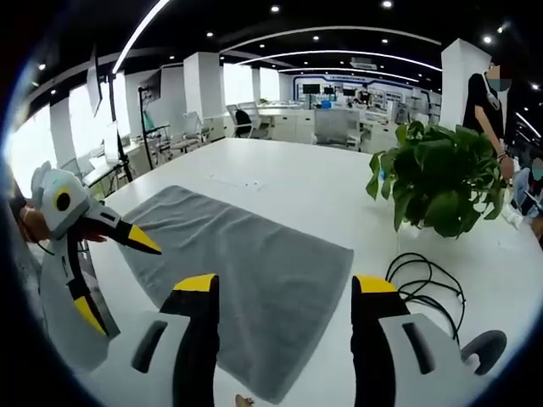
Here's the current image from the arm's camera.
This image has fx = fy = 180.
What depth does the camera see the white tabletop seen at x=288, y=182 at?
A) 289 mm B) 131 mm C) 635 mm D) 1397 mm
C
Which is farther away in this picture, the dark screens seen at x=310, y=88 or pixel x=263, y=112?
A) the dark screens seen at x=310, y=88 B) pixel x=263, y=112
A
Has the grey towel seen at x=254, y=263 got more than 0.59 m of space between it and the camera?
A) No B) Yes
A
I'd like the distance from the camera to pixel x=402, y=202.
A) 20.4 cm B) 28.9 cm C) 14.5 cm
B
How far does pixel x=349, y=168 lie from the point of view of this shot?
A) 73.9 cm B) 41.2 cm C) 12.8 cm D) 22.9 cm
A
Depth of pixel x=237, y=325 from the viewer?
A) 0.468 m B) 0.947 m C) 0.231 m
C
